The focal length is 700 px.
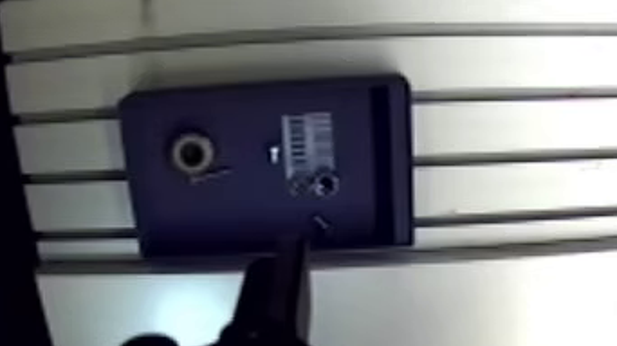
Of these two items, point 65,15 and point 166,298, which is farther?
point 166,298

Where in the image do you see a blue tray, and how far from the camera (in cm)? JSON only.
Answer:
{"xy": [401, 168], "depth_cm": 50.0}

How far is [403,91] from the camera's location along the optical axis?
1.574 ft

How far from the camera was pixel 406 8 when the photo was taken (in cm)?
48.8

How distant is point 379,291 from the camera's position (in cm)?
54.9

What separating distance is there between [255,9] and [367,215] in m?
0.177

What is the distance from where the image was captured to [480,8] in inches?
19.15

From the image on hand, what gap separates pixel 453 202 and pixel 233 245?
17.5 cm

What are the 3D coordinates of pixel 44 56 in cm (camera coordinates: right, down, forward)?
(-20.8, -9.0, 51.1)

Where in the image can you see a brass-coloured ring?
[193,155]

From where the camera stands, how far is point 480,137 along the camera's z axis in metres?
0.517

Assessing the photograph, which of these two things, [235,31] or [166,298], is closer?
[235,31]

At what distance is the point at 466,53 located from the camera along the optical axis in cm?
49.7

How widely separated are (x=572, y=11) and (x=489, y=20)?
6.6 cm

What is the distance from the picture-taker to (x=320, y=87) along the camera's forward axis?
49.1cm

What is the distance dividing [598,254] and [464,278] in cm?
11.6

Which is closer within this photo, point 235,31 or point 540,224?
point 235,31

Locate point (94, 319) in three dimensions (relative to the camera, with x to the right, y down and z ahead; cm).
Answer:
(-18.2, 12.4, 56.0)

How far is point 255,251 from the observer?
541 mm
